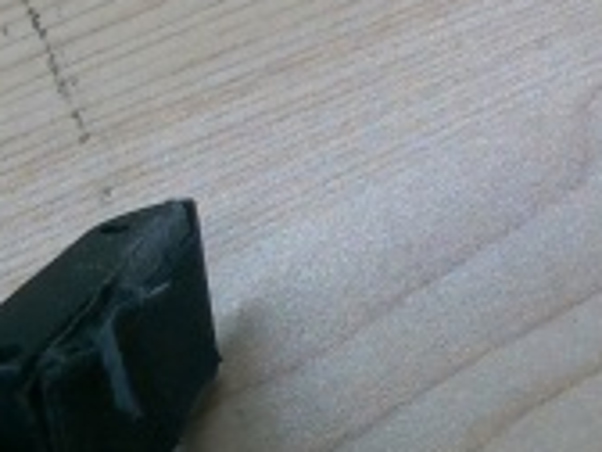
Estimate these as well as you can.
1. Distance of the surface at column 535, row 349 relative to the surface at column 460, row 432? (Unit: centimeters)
1.6
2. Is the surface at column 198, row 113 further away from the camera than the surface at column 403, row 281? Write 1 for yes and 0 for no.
1
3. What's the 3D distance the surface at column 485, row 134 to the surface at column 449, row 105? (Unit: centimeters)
0.8
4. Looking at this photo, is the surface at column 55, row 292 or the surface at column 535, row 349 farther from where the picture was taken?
surface at column 535, row 349
